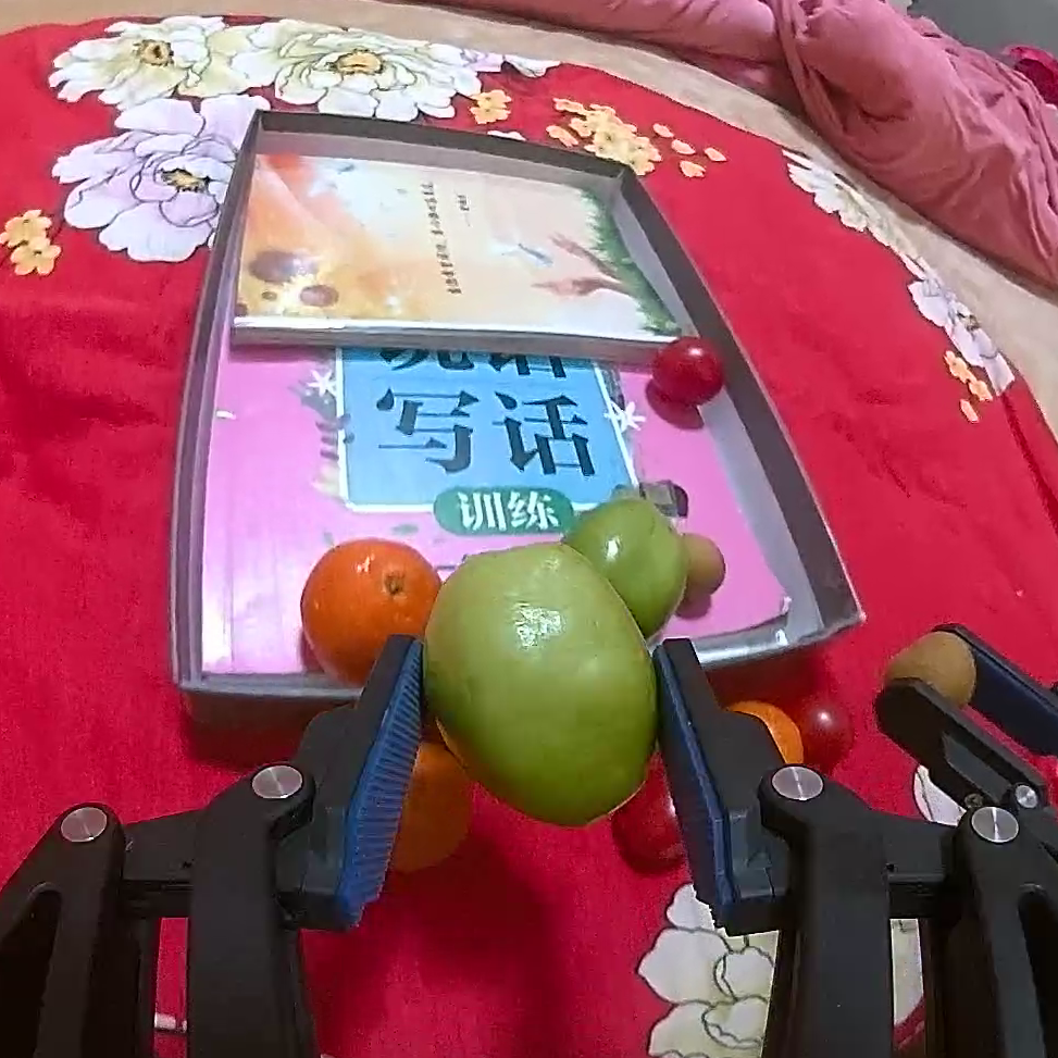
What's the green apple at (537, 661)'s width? 3.9 centimeters.
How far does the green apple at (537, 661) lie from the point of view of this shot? 10.2 centimeters.
